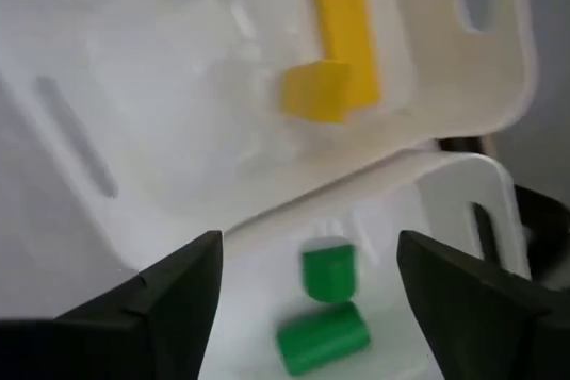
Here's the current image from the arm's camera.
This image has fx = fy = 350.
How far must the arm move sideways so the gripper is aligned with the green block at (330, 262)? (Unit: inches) right: 1.1 inches
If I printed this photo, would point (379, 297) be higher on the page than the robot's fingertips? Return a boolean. false
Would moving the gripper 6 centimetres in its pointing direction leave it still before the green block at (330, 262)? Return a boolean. true
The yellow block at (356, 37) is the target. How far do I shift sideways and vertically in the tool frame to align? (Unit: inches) right: 1.4 inches; up: 2.7 inches
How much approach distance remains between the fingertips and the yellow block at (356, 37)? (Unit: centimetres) 12.0 centimetres
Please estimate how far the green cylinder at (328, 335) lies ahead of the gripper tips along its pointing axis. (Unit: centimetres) 9.2 centimetres
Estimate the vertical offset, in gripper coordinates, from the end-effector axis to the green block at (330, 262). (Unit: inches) down: 2.9 inches
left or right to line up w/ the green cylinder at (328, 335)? right
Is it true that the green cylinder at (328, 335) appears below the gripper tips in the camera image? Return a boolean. true
